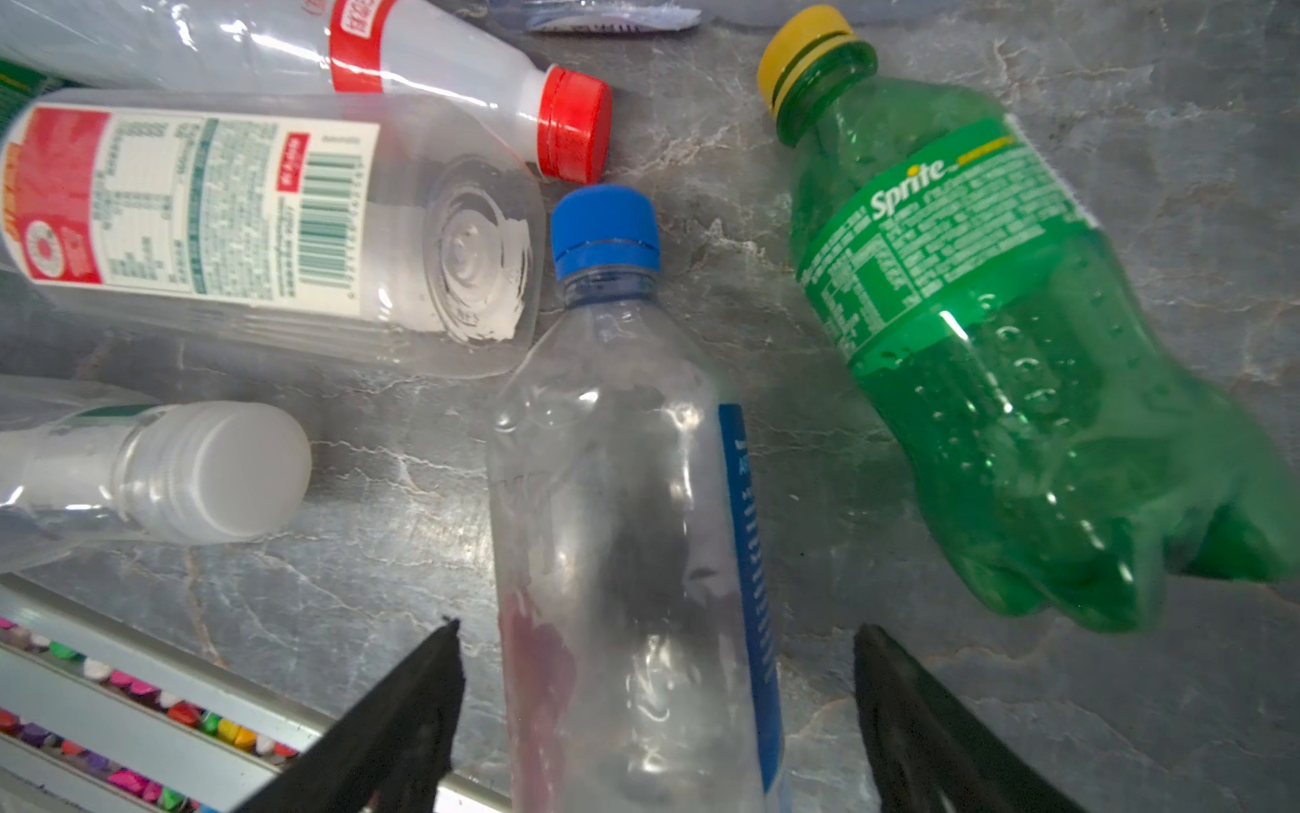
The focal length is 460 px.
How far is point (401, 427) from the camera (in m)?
0.168
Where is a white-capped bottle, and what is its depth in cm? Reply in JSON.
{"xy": [119, 467], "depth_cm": 12.6}
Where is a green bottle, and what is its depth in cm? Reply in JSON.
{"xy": [1099, 475], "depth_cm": 8.6}
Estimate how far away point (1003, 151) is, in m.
0.098
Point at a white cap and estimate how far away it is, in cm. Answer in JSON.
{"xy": [219, 469], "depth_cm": 12.8}
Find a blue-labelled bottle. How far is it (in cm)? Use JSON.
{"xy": [638, 648], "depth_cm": 9.2}
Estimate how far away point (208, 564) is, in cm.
17.1
